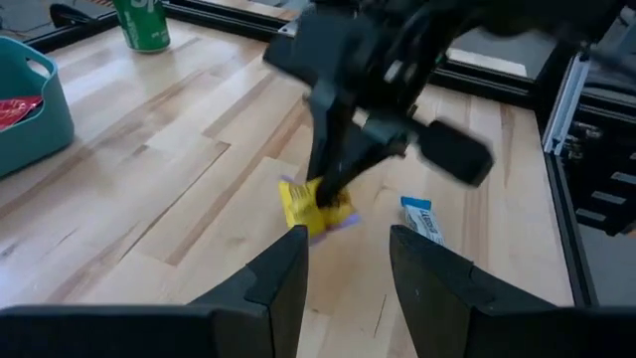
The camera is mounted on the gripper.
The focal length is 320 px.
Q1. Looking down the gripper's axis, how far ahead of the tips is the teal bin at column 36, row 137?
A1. 20.6 cm

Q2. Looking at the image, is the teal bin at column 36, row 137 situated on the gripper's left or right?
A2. Left

